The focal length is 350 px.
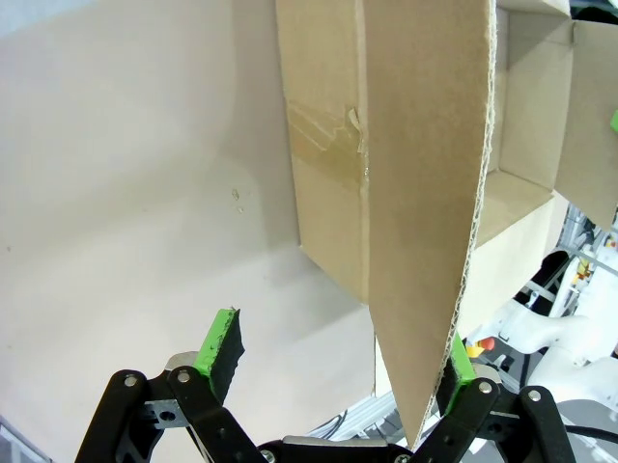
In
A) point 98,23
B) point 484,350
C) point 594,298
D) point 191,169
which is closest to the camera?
point 98,23

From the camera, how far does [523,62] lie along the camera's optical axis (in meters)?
0.36

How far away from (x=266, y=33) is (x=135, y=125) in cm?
12.3

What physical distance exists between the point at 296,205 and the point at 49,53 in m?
0.24

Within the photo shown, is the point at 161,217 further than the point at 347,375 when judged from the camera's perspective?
No

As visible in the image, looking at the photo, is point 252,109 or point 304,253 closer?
point 252,109

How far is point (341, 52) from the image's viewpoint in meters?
0.17

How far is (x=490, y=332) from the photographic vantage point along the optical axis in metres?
0.80

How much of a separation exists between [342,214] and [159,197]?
0.447 feet

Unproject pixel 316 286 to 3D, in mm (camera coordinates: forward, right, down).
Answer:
(378, 8, 55)

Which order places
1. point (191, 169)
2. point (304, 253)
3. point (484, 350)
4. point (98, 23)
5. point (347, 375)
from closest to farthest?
point (98, 23) < point (191, 169) < point (304, 253) < point (347, 375) < point (484, 350)

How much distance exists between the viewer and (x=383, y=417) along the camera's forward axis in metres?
0.92

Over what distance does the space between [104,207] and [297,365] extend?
0.971ft

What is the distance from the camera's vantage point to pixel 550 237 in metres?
0.73

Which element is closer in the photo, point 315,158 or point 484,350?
point 315,158

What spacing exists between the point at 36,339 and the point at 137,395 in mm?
225

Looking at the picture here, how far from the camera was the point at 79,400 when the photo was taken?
25.9 centimetres

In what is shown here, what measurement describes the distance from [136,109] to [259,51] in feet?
0.34

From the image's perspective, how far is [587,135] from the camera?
315 millimetres

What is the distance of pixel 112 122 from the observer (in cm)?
20.6

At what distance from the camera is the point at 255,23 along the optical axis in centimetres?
23.4

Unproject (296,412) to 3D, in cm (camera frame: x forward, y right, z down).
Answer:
(45.8, -1.7, 25.1)

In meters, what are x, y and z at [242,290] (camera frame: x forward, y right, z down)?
(0.324, -0.063, 0.051)
